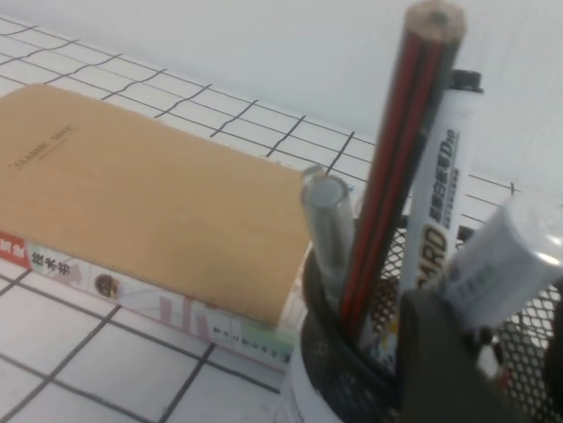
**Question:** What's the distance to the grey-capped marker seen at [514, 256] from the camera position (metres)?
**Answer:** Roughly 0.092 metres from the viewpoint.

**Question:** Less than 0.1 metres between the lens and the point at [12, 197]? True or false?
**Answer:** false

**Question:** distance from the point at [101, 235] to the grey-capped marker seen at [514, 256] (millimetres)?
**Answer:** 225 millimetres

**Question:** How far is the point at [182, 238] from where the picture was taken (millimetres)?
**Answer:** Looks like 291 millimetres.

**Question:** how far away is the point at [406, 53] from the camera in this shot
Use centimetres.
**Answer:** Looks like 7.8 centimetres.

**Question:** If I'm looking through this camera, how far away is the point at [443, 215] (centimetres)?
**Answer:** Roughly 17.6 centimetres from the viewpoint.

